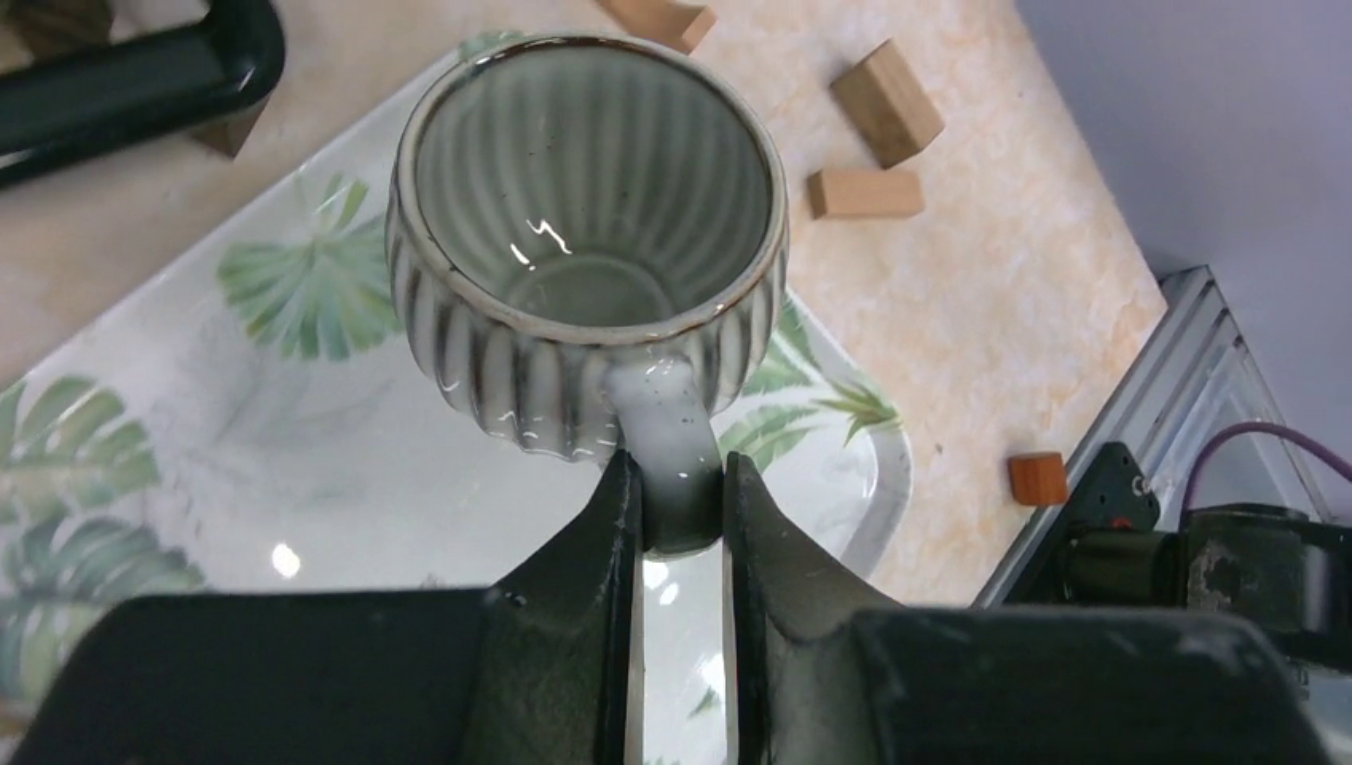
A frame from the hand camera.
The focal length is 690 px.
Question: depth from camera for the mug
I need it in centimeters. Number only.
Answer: 19.4

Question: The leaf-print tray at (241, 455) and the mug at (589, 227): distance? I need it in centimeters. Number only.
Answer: 15.0

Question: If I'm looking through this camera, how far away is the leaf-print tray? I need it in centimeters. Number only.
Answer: 23.6

